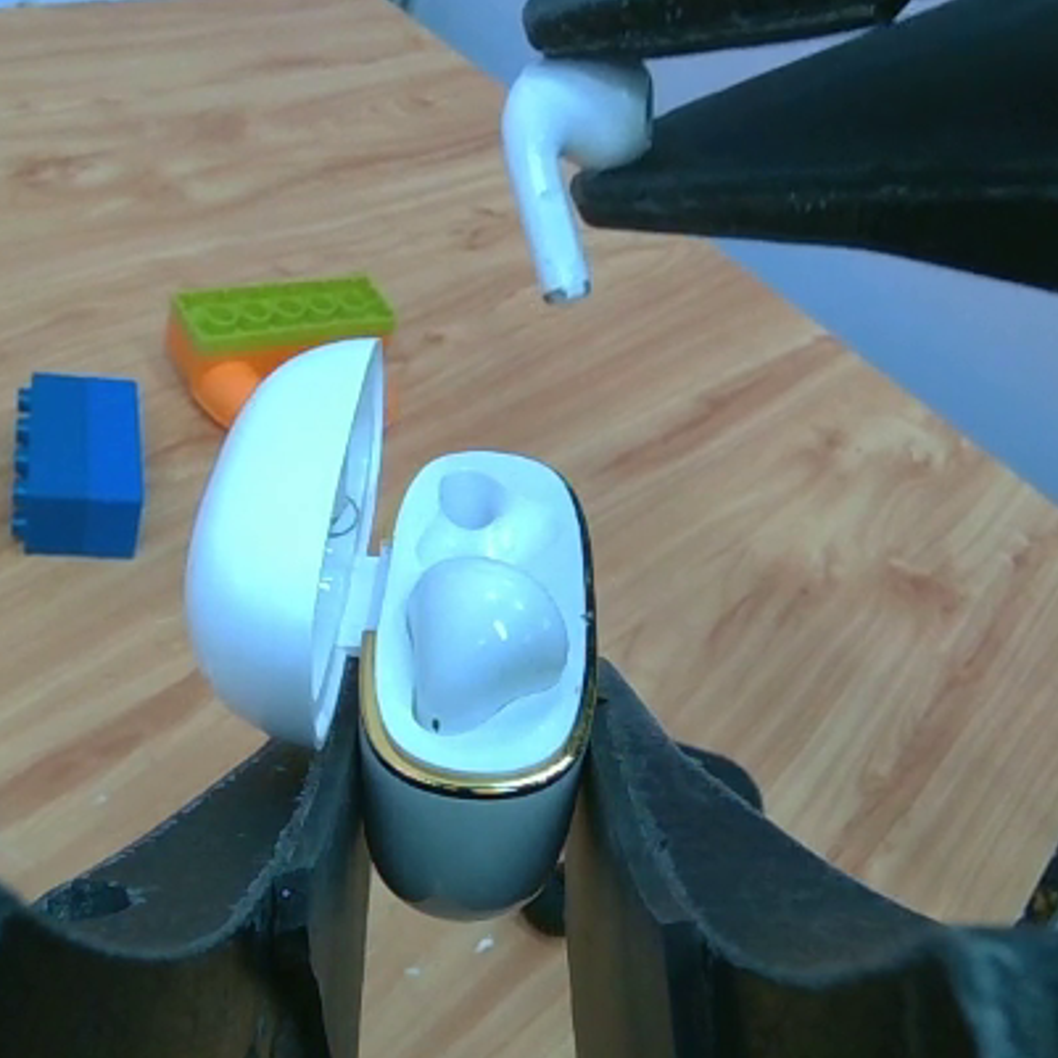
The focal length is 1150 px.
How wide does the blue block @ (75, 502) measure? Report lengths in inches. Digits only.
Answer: 1.7
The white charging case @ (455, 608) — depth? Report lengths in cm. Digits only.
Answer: 10.5
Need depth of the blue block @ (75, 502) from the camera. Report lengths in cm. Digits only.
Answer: 39.5
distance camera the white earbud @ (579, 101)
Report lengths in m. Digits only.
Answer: 0.134
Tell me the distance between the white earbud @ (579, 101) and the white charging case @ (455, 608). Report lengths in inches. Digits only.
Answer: 2.6
